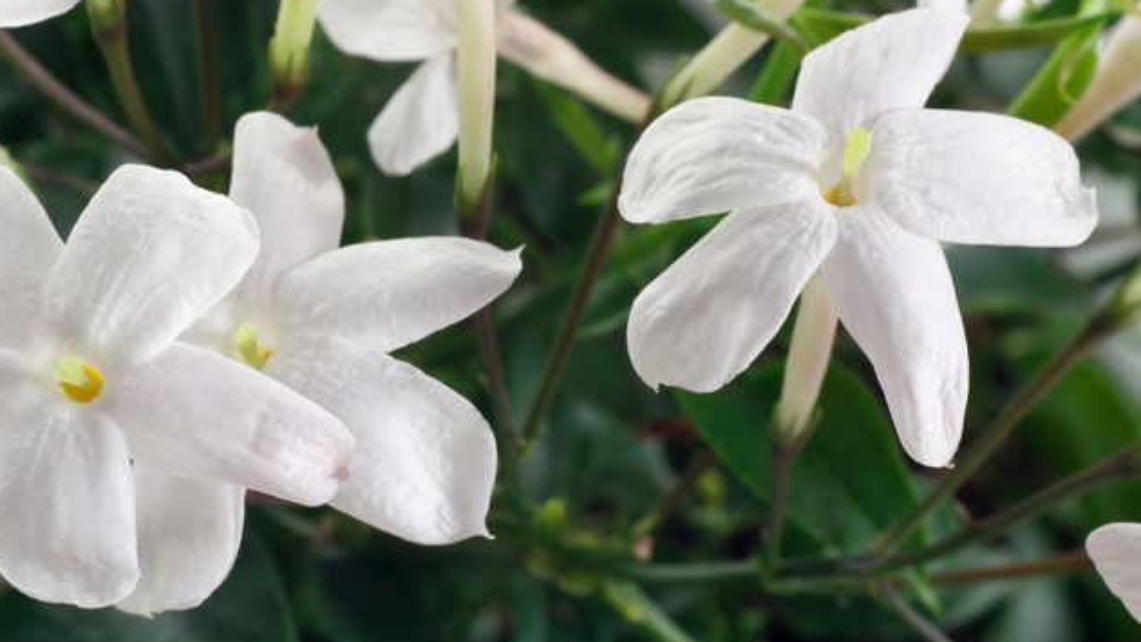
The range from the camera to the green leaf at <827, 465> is 14 cm.
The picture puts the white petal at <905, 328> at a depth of 10 cm.
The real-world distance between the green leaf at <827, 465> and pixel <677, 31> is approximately 5 cm.
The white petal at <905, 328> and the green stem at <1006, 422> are 3 cm apart.
